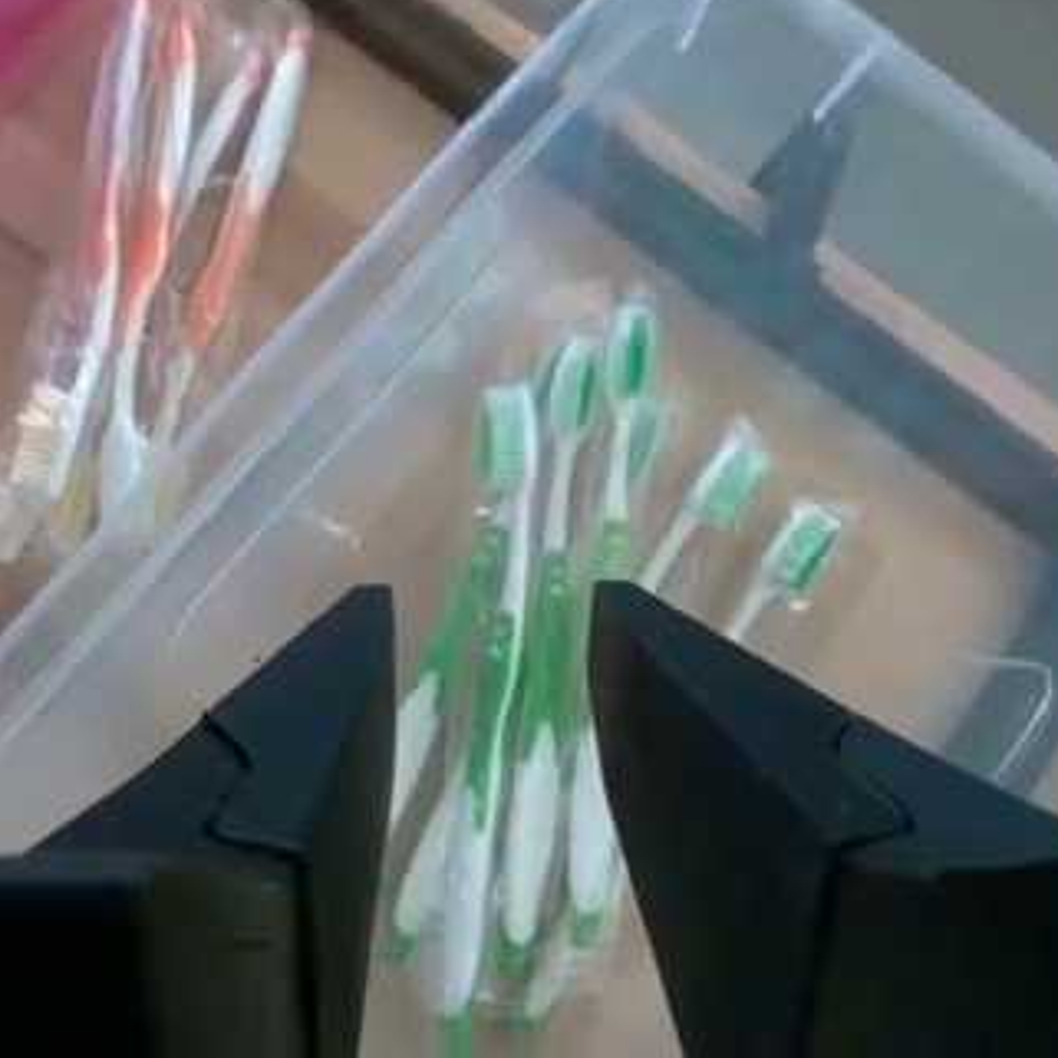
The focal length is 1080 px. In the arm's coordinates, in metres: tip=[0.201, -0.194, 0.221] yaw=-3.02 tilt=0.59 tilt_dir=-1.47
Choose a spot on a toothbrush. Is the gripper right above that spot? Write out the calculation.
Toothbrush: at (568, 397)
Going straight down, the gripper lands at: (436, 687)
Offset right in the picture ≈ 0.040 m
Offset up in the picture ≈ 0.087 m
Picture right, in the arm's axes = (cos(yaw), sin(yaw)) = (cos(-3.02), sin(-3.02)) = (-0.993, -0.121)
Picture up, in the arm's axes = (-sin(yaw), cos(yaw)) = (0.121, -0.993)
Move = offset right × picture right + offset up × picture up = 0.040 × (-0.993, -0.121) + 0.087 × (0.121, -0.993) = (-0.029, -0.091) m
Target = tip + move = (0.201, -0.194) + (-0.029, -0.091) = (0.172, -0.285) m
Distance to move = √((-0.029)² + (-0.091)²) = 0.096 m
Lined up (within 0.02 m)? 0.096 ≥ 0.02, so no
